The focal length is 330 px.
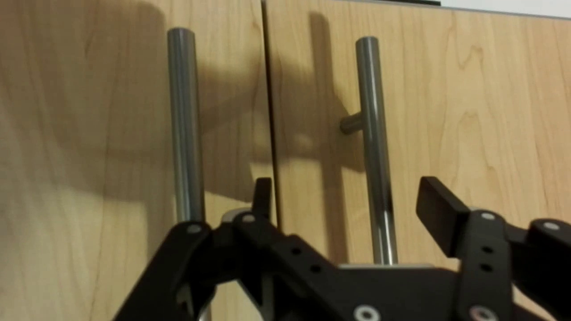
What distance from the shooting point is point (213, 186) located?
170 millimetres

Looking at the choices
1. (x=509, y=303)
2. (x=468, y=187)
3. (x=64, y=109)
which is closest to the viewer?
(x=509, y=303)

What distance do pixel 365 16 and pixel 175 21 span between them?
11.4 cm

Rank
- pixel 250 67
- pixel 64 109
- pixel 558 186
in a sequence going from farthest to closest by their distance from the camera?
pixel 558 186 → pixel 250 67 → pixel 64 109

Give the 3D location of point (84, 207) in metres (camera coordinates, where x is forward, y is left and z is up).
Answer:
(0.151, 0.094, -0.022)

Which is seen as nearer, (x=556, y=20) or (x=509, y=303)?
(x=509, y=303)

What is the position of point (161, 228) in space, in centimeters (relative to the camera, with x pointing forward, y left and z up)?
(16.0, 6.2, -3.3)

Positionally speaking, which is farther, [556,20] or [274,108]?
[556,20]

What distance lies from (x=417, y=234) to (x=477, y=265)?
11.7 cm

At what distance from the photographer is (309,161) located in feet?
0.611

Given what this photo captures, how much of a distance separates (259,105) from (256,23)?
0.047 metres

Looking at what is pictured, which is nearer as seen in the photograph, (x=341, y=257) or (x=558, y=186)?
(x=341, y=257)

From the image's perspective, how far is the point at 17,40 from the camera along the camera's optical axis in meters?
0.149

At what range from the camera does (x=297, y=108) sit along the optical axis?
0.613 ft

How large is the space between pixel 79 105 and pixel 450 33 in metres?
0.227

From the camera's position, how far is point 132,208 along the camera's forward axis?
15.7 cm

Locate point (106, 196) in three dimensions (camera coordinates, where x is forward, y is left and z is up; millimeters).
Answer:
(154, 85, -17)

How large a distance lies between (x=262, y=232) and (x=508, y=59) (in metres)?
0.228

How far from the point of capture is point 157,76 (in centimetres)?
16.5

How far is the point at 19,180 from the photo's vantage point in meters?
0.145

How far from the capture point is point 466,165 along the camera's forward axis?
0.216 m

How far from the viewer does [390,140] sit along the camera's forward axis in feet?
0.662

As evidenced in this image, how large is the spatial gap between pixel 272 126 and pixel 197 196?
6.5 centimetres
